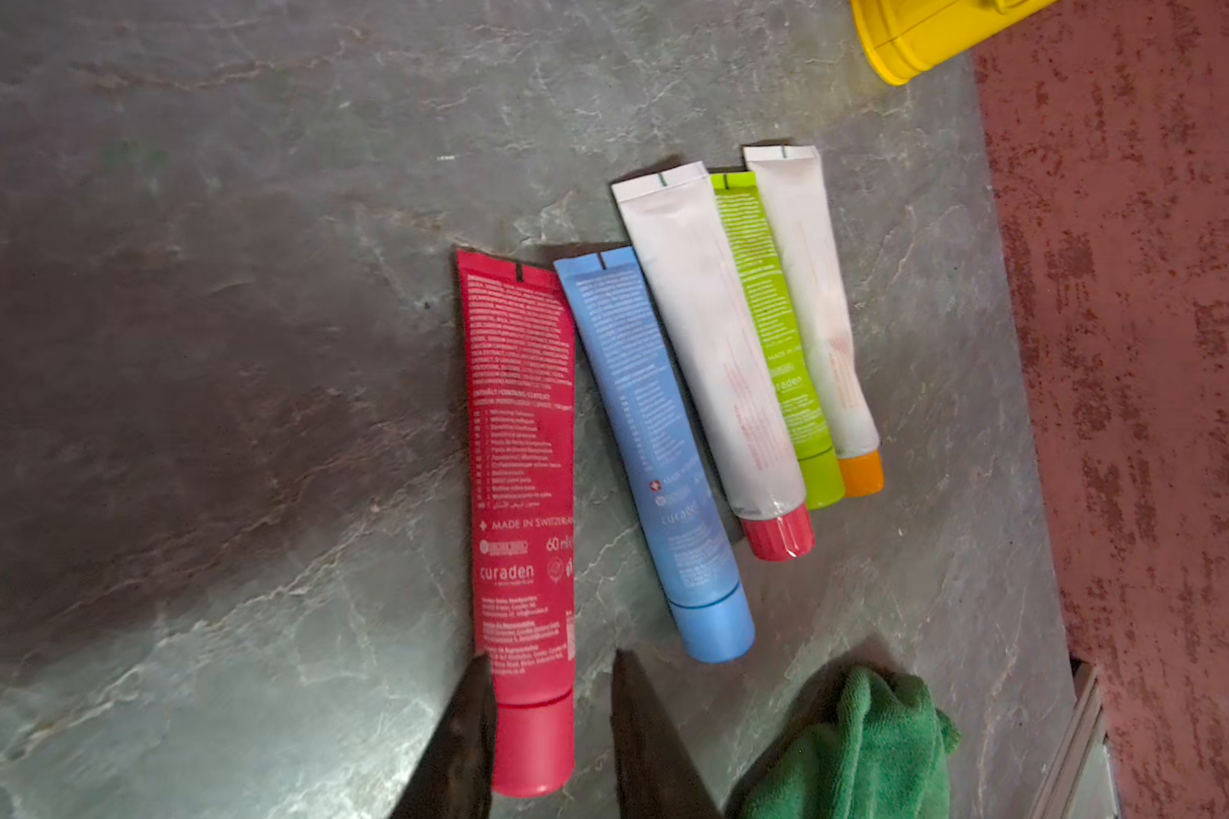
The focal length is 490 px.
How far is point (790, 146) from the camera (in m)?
0.27
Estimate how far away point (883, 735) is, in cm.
24.4
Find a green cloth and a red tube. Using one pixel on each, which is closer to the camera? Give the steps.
Green cloth: pixel (860, 782), depth ~ 22.9 cm
Red tube: pixel (518, 318), depth ~ 16.4 cm
Comparison: 16.4 < 22.9
Closer: red tube
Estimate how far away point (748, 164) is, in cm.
24.7
